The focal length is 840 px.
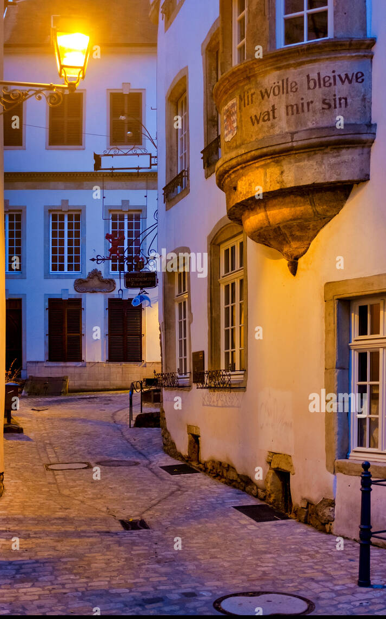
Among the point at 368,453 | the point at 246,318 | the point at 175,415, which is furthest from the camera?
the point at 175,415

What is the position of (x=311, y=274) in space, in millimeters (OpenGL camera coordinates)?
(1305, 384, -9283)

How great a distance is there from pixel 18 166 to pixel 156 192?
472cm

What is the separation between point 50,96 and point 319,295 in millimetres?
3516

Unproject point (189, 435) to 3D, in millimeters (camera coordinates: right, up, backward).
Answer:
(-58, -2065, -13901)

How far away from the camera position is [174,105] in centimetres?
1563

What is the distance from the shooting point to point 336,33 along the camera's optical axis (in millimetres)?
8553

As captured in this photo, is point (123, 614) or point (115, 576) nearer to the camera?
point (123, 614)

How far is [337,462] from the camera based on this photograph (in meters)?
8.64

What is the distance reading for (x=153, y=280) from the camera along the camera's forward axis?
62.0 ft

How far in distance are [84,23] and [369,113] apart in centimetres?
337

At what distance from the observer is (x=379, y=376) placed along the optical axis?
8.38 meters

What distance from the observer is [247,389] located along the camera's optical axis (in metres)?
11.1

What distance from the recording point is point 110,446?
600 inches

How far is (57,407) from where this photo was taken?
21.6 metres

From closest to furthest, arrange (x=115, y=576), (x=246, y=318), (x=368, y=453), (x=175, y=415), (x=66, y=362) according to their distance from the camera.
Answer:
(x=115, y=576), (x=368, y=453), (x=246, y=318), (x=175, y=415), (x=66, y=362)

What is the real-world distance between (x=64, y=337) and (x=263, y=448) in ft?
57.9

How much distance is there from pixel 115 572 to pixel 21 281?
69.2ft

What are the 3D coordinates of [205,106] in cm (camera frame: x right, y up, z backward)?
(20, 314, -1295)

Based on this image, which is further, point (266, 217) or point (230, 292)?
point (230, 292)

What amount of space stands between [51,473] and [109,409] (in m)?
8.48

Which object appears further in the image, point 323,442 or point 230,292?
point 230,292

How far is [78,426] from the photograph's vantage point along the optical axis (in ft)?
57.9
